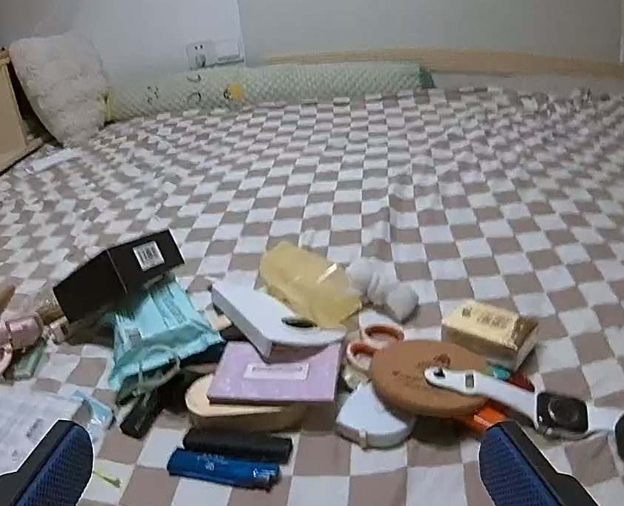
Question: does the point at column 76, row 355 sit closer to the lens than the point at column 163, row 44 does
A: No B: Yes
Answer: B

Question: does the point at column 429, row 477 sit closer to the lens than the point at column 564, row 144 does
A: Yes B: No
Answer: A

Question: does the point at column 0, row 47 sit closer to the lens than the point at column 602, row 240 does
A: No B: Yes
Answer: A

Question: Depth estimate for the point at column 331, row 146, please.
A: 378 centimetres B: 85 centimetres C: 230 centimetres D: 140 centimetres
Answer: B

